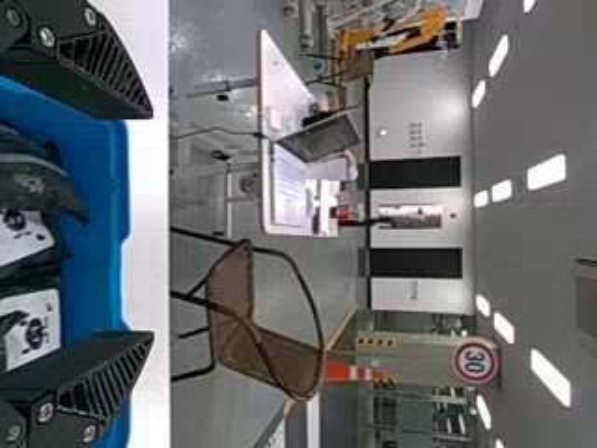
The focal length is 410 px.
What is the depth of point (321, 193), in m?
1.815
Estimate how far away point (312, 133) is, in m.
1.225
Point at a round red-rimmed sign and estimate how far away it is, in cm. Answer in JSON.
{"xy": [476, 361], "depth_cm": 452.0}
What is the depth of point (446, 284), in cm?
717.0
